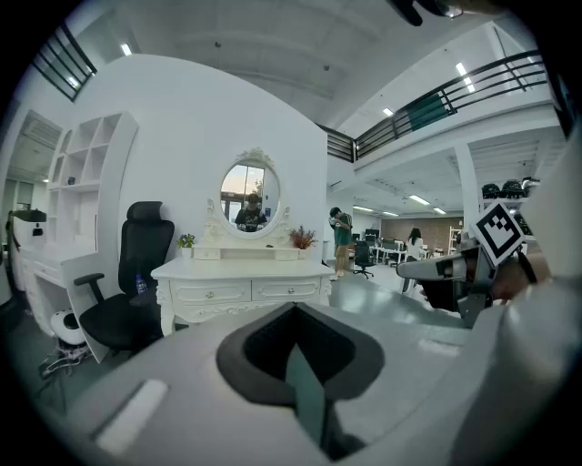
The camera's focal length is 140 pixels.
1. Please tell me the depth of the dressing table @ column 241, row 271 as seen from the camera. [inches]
About 26.0 in.
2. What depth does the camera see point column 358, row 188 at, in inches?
Depth: 149.0 in.
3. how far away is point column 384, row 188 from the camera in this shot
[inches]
Looks like 137.0 in.
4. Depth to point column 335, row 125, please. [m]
I'd estimate 3.494 m.
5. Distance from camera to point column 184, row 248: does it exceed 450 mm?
yes
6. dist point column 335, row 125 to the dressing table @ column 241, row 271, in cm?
That's roughly 481.6 cm.
